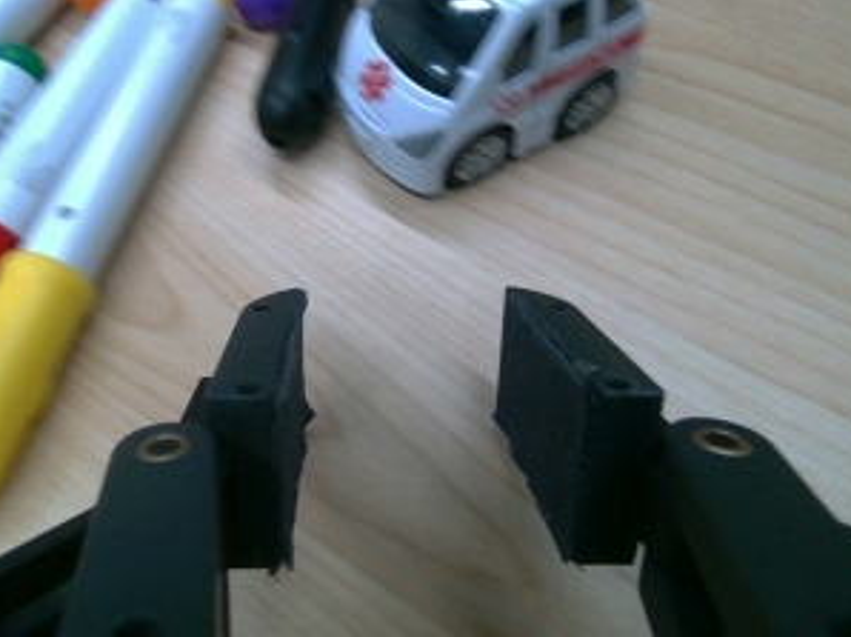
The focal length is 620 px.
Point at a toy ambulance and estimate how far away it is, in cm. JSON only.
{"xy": [486, 61], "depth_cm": 11.2}
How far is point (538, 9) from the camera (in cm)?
10.9
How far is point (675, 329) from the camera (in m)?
0.119
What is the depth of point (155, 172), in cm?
14.4
